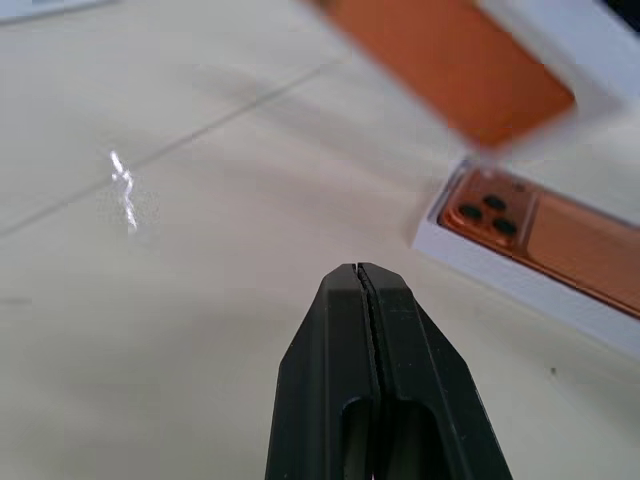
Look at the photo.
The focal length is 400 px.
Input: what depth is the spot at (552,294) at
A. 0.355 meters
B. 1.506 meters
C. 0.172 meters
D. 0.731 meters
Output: C
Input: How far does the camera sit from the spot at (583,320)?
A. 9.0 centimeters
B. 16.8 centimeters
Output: B
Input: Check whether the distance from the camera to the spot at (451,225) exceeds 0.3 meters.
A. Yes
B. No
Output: B
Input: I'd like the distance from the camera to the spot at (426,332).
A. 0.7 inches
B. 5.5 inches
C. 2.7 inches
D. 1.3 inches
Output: C
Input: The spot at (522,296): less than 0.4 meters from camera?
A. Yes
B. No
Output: A
